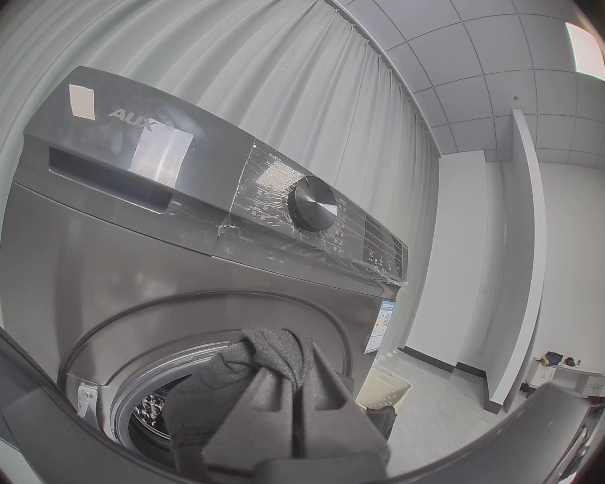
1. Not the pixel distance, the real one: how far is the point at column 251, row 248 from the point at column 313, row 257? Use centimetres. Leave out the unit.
7.4
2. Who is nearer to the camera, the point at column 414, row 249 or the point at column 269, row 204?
point at column 269, row 204
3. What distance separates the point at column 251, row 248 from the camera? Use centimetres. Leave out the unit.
16.5
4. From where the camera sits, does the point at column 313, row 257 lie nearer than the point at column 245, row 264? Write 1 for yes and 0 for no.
0
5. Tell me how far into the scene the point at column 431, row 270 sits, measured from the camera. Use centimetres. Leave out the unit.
212.6
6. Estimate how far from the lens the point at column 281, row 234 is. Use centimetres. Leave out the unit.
17.5
